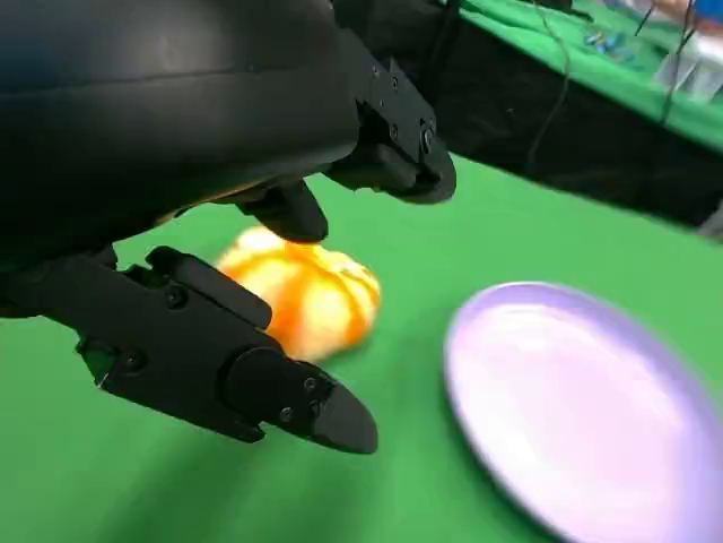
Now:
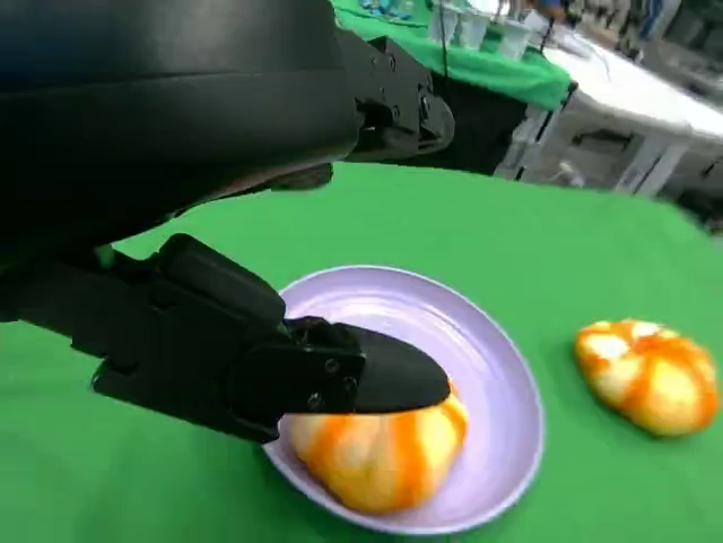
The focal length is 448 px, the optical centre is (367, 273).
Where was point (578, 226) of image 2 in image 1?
out of view
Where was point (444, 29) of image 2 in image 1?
[676, 77]
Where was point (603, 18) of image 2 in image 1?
out of view
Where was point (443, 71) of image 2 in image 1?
[660, 118]
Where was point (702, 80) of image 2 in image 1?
out of view
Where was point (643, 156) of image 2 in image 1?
out of view
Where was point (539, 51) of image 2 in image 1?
out of view
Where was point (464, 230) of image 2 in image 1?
[663, 283]
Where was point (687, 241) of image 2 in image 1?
out of view
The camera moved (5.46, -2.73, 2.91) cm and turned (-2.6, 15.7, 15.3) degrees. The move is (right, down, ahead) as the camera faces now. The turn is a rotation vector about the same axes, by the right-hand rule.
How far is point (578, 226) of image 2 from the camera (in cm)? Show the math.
Same point in image 1: out of view, so can't triangulate
Depth by eye ~ 55.6 cm
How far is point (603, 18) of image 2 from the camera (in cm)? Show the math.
Same point in image 1: out of view, so can't triangulate
Depth by eye ~ 407.4 cm
